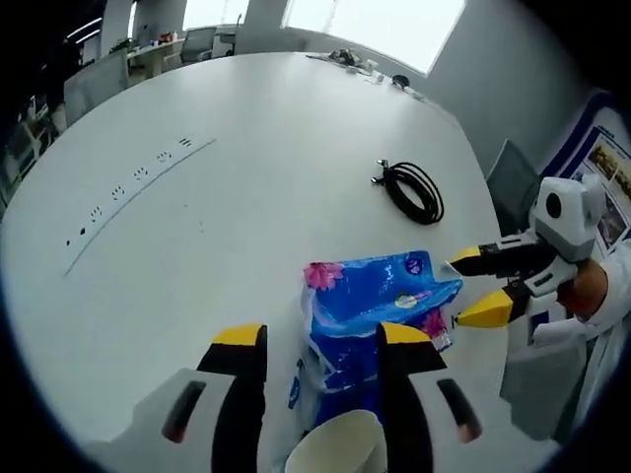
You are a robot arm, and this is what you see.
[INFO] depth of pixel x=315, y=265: 166 millimetres.
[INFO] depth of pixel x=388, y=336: 92 millimetres.
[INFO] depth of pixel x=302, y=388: 126 millimetres.
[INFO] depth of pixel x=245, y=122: 299 millimetres.
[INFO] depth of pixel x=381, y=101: 599 millimetres.
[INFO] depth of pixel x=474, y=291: 238 millimetres.
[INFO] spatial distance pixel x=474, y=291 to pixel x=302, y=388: 269 millimetres.
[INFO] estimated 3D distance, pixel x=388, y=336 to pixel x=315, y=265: 88 millimetres.
